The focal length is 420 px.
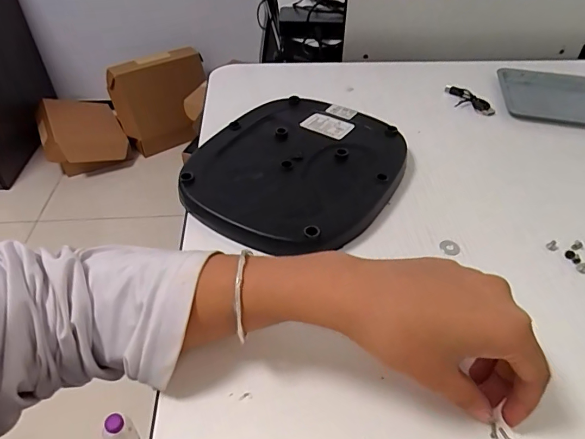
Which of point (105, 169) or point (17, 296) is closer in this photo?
point (17, 296)

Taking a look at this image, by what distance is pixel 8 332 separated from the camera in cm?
24.0

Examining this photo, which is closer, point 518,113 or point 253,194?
point 253,194

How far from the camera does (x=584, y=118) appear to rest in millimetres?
513

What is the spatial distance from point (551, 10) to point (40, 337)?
779mm

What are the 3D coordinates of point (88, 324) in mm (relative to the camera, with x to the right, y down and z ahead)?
(-123, 63, 257)

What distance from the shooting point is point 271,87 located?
62.2cm

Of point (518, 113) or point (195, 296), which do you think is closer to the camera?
point (195, 296)

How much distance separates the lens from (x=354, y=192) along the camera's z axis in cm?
37.1

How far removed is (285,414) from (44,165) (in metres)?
1.626

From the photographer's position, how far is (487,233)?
36.7cm

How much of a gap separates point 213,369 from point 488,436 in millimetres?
168

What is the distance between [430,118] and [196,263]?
1.223ft

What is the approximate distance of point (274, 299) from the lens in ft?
0.733

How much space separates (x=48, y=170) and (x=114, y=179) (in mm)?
227

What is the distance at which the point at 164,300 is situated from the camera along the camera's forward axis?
0.245 metres

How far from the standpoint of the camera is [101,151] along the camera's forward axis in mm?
1550

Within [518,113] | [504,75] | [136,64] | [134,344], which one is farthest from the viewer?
[136,64]

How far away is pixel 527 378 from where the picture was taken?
22.2 centimetres

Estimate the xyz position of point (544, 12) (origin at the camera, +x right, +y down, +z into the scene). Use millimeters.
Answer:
(386, -317, 650)

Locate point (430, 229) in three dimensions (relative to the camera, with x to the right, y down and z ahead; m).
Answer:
(0.119, 0.009, 0.365)

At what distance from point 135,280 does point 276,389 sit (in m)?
0.109

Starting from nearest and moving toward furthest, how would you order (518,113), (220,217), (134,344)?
(134,344)
(220,217)
(518,113)
